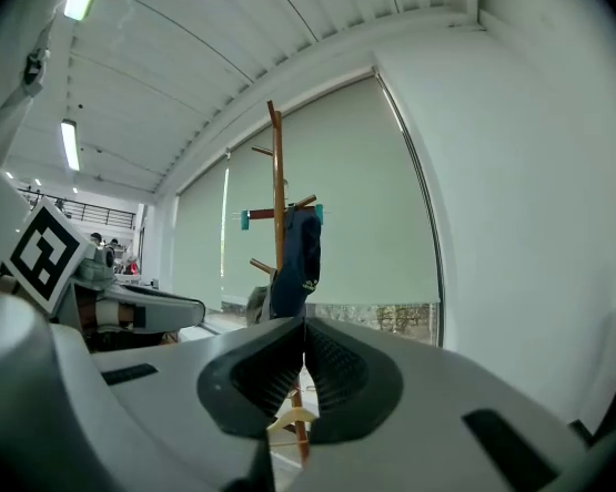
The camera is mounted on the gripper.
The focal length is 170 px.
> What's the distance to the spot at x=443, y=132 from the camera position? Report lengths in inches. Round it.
21 inches.
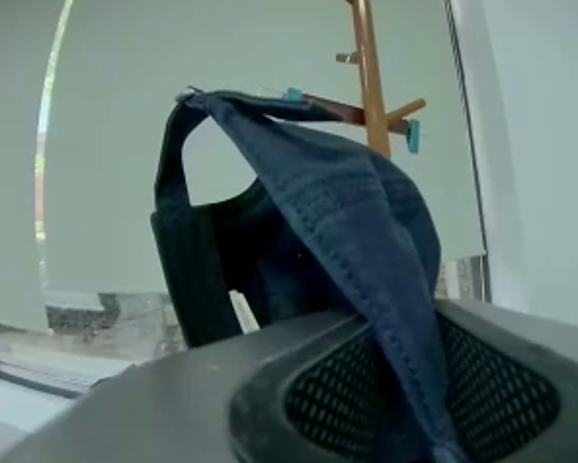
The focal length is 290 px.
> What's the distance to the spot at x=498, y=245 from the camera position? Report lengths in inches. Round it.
35 inches.
